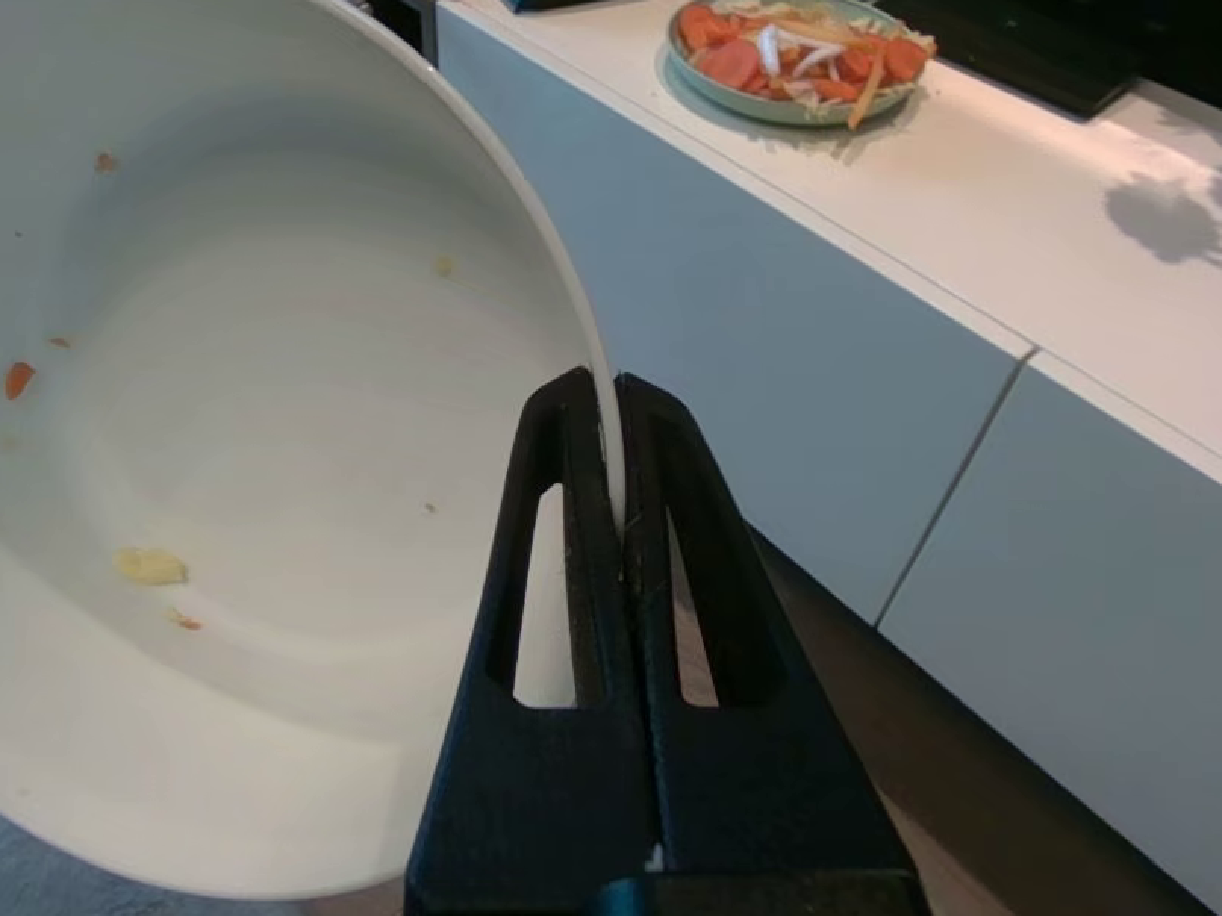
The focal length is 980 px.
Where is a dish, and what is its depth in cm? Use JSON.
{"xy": [803, 58], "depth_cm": 69.2}
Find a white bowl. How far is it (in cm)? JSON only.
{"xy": [117, 152], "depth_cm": 15.0}
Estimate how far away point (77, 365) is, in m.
0.168
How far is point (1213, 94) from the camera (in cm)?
75.5
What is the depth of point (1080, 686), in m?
0.642
